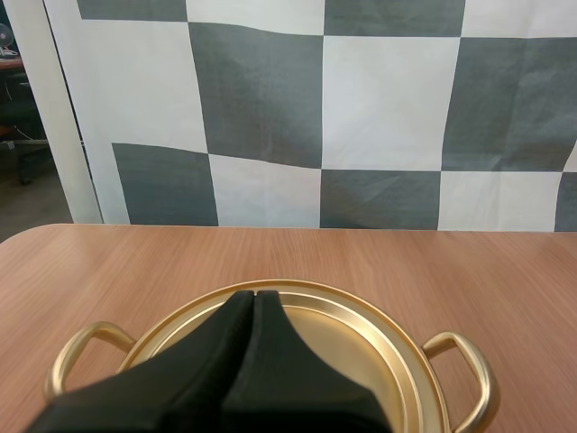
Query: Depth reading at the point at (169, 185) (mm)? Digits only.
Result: 512
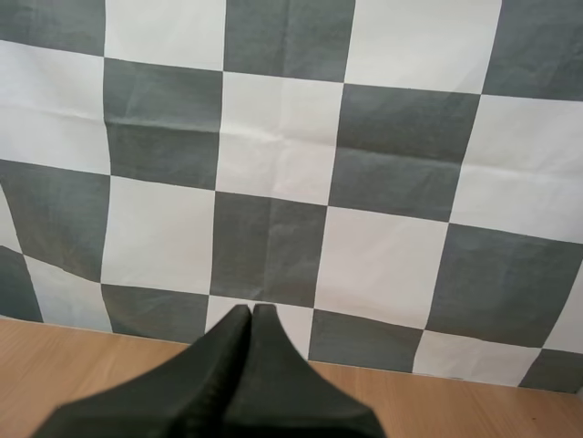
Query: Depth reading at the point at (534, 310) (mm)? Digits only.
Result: 457
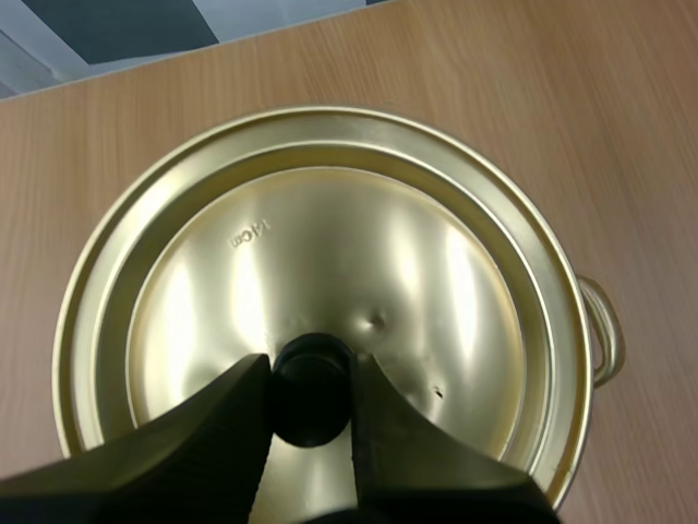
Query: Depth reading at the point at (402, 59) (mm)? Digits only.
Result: 323
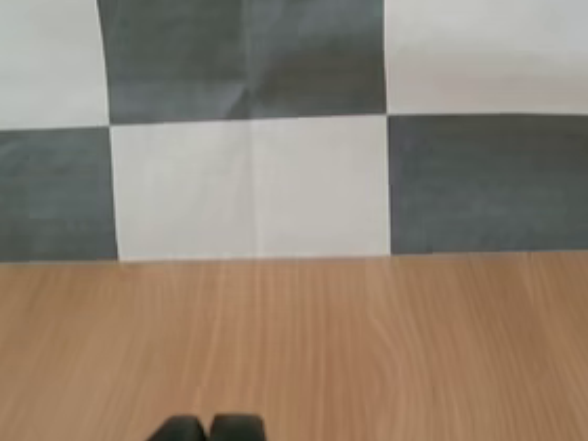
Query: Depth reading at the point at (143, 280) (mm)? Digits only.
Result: 455
